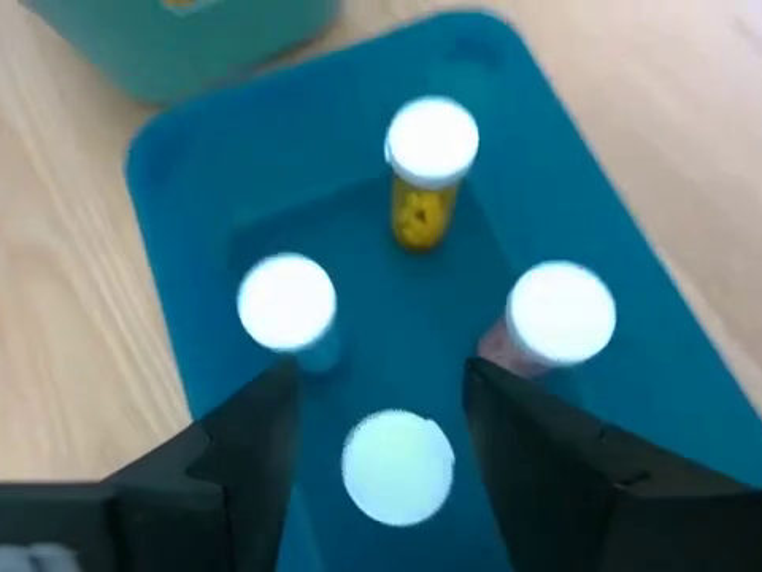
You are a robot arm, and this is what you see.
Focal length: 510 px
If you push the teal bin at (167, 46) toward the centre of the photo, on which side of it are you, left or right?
Left
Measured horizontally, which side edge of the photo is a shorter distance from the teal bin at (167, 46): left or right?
Left
